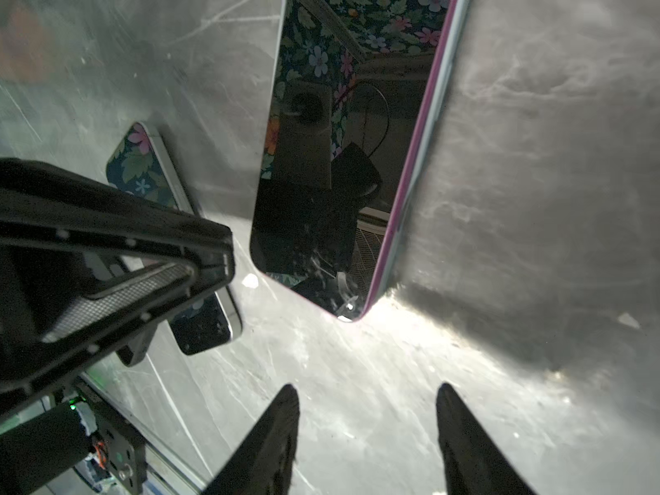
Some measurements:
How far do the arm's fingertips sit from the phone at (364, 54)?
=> 11.8 centimetres
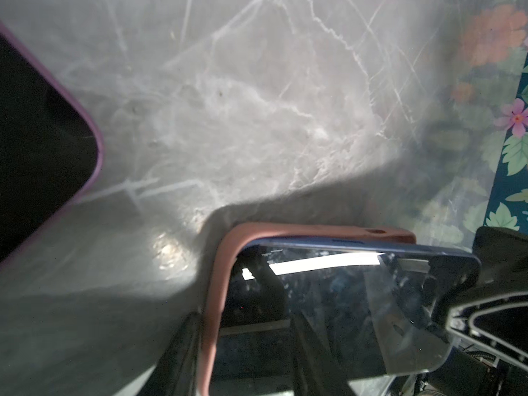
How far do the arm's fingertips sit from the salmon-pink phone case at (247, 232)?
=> 3.5 centimetres
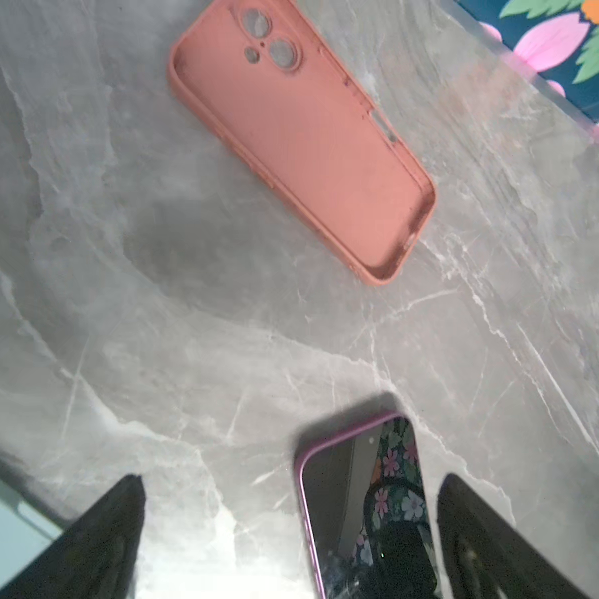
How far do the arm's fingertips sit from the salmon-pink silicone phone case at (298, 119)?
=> 16.2 centimetres
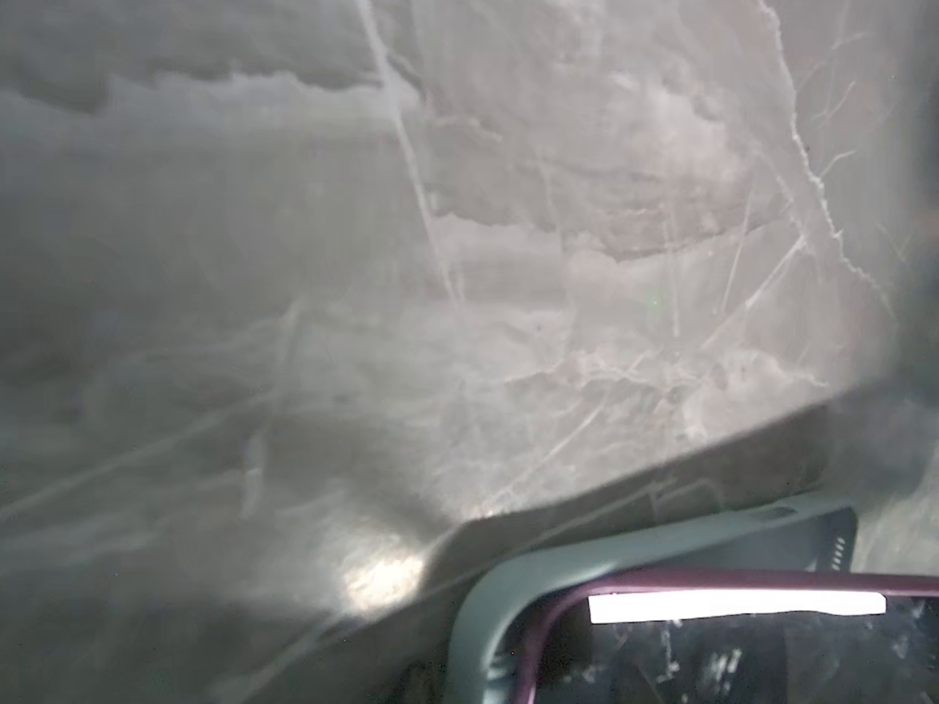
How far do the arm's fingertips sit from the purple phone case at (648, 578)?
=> 3.0 centimetres
